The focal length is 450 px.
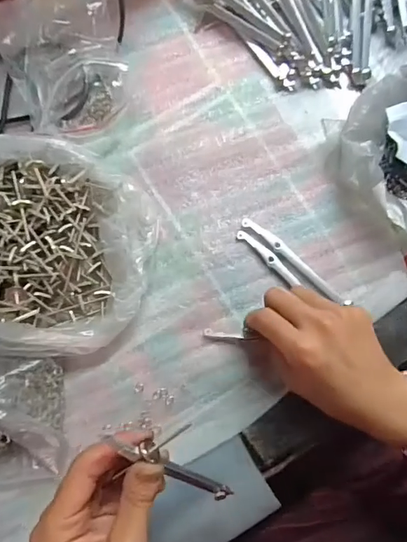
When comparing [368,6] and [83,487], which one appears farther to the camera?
[368,6]

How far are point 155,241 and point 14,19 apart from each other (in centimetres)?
21.4

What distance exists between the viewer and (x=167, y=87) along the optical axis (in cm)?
41.4

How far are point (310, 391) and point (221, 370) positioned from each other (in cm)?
9.0

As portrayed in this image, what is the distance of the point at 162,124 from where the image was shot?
0.409 meters

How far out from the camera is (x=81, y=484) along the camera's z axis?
0.839 ft

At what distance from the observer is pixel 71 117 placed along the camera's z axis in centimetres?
40.2

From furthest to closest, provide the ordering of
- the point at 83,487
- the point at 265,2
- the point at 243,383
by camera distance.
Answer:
the point at 265,2 → the point at 243,383 → the point at 83,487

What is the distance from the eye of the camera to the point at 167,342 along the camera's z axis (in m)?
0.377

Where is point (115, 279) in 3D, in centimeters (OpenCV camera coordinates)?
(-7.1, 0.8, 37.0)

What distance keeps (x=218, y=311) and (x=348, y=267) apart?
12.1 centimetres

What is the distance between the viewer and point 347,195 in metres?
0.391

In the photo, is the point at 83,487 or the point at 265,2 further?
the point at 265,2

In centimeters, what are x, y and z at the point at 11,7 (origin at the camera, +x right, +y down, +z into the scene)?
(-15.5, -21.3, 38.5)

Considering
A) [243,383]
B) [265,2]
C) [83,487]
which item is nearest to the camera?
[83,487]

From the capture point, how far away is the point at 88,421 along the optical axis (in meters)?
0.363

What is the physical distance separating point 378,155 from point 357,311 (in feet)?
0.456

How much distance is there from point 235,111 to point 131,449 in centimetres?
29.9

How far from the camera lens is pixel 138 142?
15.96 inches

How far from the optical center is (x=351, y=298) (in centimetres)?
37.8

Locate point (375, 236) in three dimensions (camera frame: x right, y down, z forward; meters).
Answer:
(0.152, -0.030, 0.388)

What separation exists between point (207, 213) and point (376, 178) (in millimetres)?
143
